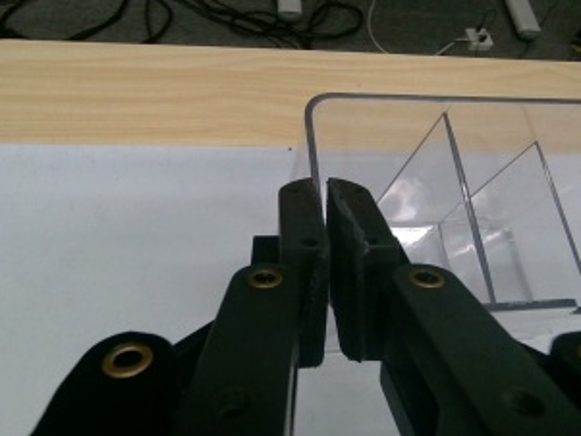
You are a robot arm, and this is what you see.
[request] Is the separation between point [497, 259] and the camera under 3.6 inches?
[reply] No.
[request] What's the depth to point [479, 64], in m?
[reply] 0.302 meters.
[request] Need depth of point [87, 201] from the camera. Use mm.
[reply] 205 millimeters.
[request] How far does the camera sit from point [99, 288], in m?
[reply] 0.189 meters.
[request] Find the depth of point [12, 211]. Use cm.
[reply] 19.9 centimeters.
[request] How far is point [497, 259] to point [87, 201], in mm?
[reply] 210 millimeters.
